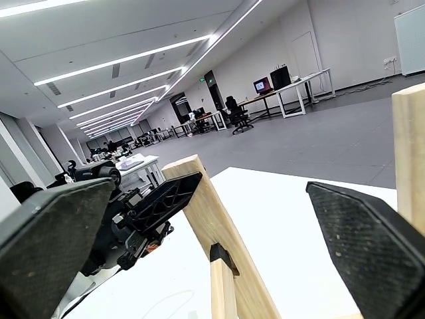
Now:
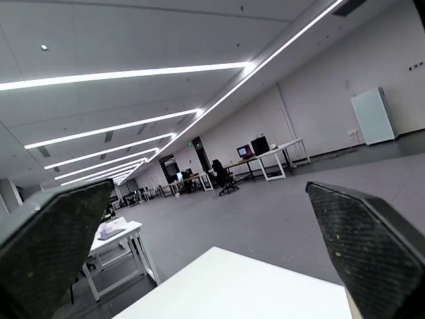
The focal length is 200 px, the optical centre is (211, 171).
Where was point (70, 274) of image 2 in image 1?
on the gripper
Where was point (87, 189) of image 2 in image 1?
on the gripper
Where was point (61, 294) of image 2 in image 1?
on the gripper
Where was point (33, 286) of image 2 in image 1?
on the gripper
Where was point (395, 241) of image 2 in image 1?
on the gripper
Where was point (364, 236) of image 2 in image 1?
on the gripper
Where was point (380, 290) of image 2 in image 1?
on the gripper
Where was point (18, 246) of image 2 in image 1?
on the gripper
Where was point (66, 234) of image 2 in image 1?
on the gripper
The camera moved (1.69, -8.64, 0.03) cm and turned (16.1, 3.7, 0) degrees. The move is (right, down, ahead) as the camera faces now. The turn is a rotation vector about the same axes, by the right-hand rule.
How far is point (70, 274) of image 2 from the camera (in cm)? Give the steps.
Match in image 1: it moves with the camera, so can't triangulate
Depth by eye ≈ 6.7 cm
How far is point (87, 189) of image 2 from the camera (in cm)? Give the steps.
Match in image 1: it moves with the camera, so can't triangulate
Depth by eye ≈ 7.5 cm
